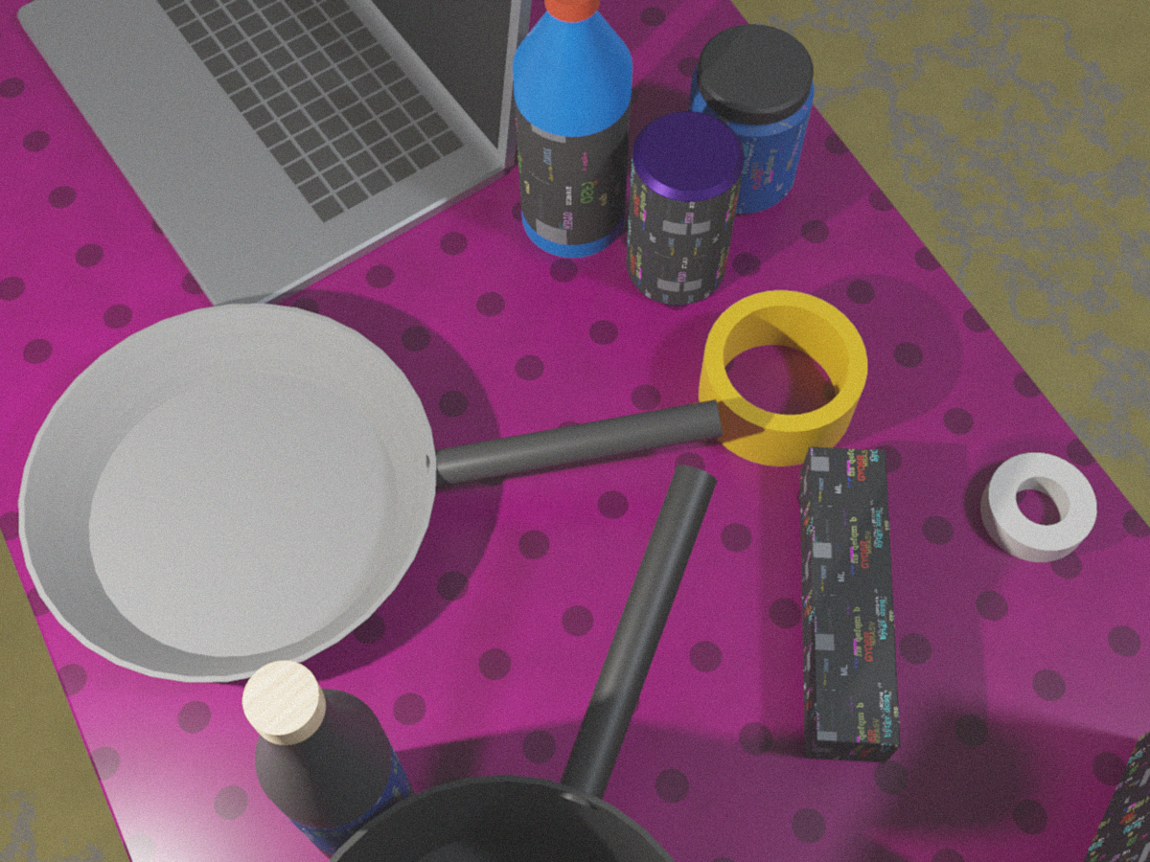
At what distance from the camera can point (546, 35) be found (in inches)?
30.03

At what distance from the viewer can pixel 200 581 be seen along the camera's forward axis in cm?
80.8

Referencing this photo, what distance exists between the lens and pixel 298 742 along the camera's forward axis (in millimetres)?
557

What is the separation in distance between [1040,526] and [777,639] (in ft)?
0.556

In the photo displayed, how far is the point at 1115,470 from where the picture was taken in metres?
1.729

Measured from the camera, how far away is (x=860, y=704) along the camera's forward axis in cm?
73.8

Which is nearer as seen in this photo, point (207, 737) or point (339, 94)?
point (207, 737)

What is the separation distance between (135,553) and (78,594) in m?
0.045

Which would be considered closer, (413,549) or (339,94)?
(413,549)

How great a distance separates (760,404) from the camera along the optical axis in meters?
0.865

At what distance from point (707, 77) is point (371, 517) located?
34.0 centimetres

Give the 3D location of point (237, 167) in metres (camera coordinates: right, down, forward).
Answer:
(-0.230, -0.180, 0.934)

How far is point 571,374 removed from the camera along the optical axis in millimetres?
875

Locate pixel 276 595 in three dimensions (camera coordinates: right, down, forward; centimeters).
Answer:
(-17.5, 9.6, 80.4)

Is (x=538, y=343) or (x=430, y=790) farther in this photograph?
(x=538, y=343)

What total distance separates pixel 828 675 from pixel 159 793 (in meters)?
0.374

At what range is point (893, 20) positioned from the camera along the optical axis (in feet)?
6.771

